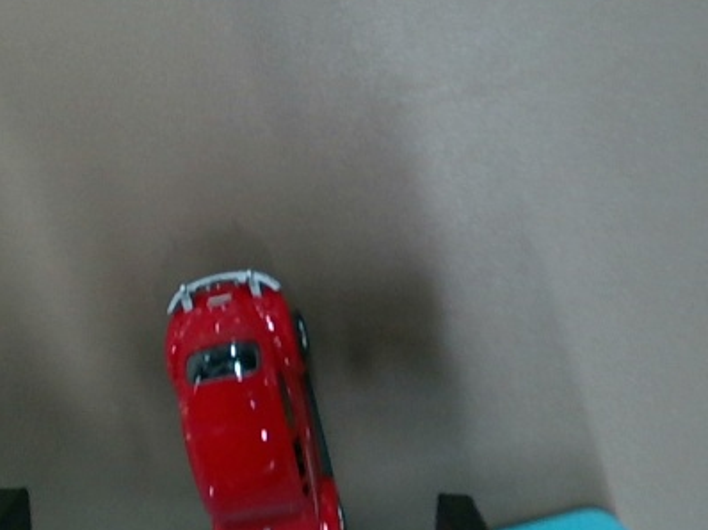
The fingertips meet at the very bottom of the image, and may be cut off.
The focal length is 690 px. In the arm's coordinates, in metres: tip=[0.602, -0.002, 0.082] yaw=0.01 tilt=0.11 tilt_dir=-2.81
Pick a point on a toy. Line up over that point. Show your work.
Toy: pixel (249, 434)
Where the gripper would land: (265, 431)
Error right in the picture ≈ -0.005 m
Error up in the picture ≈ -0.001 m
Picture right, in the arm's axes = (cos(yaw), sin(yaw)) = (cos(0.01), sin(0.01)) = (1.000, 0.010)
Picture up, in the arm's axes = (-sin(yaw), cos(yaw)) = (-0.010, 1.000)
Move = error right · picture right + error up · picture up = -0.005 · (1.000, 0.010) + (-0.001) · (-0.010, 1.000) = (-0.005, -0.001) m
New position = tip + move = (0.602, -0.002) + (-0.005, -0.001) = (0.597, -0.003) m
Distance to move = √((-0.005)² + (-0.001)²) = 0.005 m
Lined up before the move (within 0.02 m)? 0.005 < 0.02, so yes
